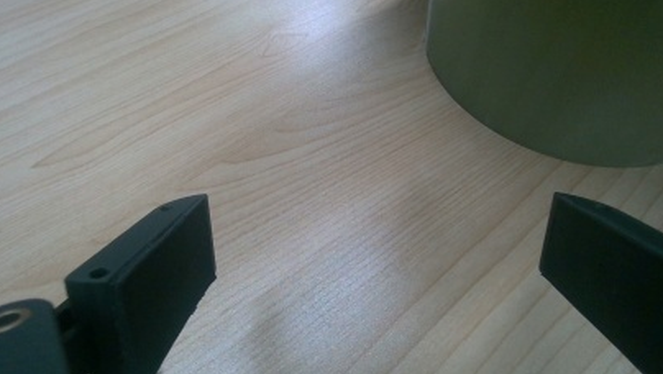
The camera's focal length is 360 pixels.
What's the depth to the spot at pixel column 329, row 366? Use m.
0.126 m
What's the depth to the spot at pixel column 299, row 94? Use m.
0.192 m
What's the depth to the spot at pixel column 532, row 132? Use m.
0.163 m
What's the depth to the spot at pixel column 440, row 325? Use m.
0.132 m
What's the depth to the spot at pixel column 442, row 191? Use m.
0.160 m
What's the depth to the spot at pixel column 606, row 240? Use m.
0.075 m
